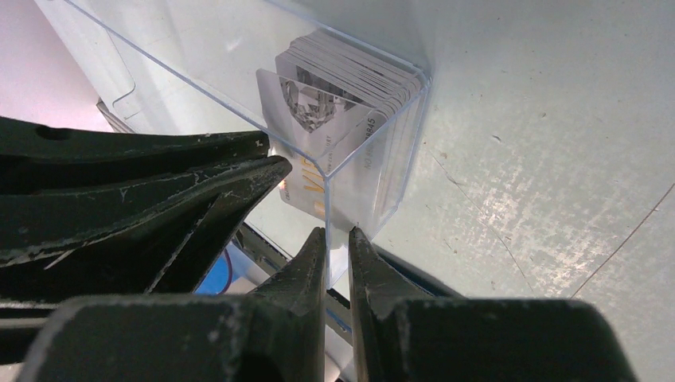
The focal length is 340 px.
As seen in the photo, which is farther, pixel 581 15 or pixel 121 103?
pixel 121 103

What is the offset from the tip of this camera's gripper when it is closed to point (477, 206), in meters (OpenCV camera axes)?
(0.063, -0.011, 0.005)

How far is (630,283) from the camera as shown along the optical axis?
12.7cm

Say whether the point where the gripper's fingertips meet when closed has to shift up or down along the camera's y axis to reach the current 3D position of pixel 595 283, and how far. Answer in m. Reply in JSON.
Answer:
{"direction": "down", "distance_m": 0.020}

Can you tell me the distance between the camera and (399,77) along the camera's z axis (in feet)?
0.41

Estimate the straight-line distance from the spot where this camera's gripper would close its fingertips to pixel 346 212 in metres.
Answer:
0.02

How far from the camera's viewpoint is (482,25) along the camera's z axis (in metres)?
0.10

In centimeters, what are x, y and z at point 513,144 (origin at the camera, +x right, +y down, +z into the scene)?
(6.2, -1.7, 12.3)

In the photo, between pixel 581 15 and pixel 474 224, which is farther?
pixel 474 224

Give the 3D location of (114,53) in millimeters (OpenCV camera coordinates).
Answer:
(-247, -152, 371)

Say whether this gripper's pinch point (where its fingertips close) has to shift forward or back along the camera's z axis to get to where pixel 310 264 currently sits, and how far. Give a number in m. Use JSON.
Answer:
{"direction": "back", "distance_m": 0.052}

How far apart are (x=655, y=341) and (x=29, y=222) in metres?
0.22

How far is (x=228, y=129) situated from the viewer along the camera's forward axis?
290 millimetres

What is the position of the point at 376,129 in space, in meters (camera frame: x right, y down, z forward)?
(0.012, -0.022, 0.118)

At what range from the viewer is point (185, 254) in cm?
14.4

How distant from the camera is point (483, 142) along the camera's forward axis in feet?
0.43

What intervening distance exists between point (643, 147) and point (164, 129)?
1.499ft

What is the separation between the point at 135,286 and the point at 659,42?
17.4 centimetres

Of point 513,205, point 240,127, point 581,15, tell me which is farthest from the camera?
point 240,127

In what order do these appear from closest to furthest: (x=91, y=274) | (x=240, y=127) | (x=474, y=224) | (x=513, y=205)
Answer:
1. (x=91, y=274)
2. (x=513, y=205)
3. (x=474, y=224)
4. (x=240, y=127)

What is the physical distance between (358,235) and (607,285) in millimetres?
101

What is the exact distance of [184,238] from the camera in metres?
0.13

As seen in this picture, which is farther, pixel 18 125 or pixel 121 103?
pixel 121 103

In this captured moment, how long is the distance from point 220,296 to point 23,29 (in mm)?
712

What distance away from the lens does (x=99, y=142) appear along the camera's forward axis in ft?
0.38

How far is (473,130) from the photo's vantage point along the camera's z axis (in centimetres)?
13.0
